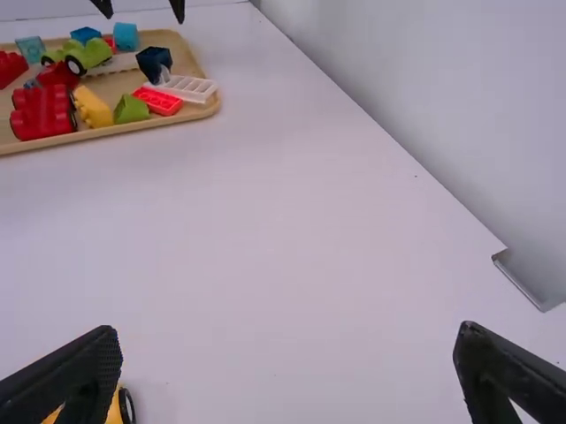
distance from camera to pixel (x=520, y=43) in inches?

12.4

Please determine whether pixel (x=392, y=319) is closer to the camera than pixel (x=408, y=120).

Yes

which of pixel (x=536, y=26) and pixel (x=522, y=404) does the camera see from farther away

pixel (x=536, y=26)

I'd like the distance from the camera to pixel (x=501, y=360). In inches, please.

2.9

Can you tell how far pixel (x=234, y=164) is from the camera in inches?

15.9

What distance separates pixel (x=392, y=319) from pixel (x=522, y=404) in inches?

9.2

